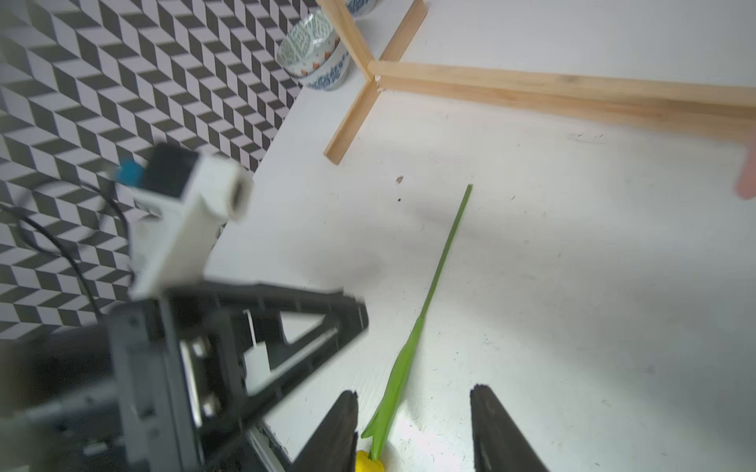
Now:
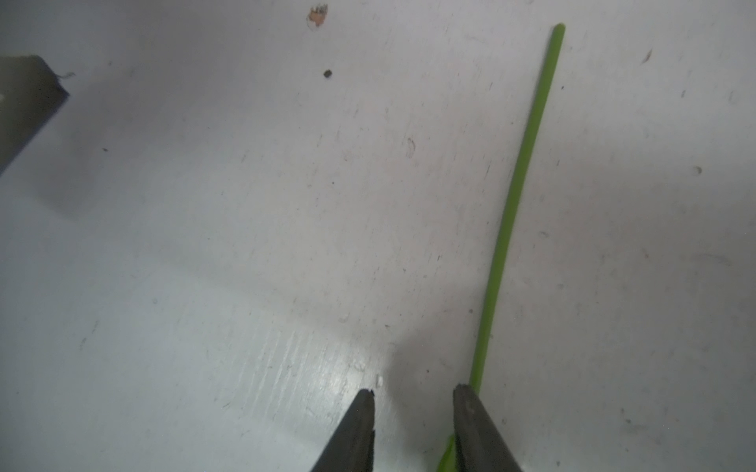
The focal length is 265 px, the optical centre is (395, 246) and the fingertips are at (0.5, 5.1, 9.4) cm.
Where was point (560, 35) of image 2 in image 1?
[470, 188]
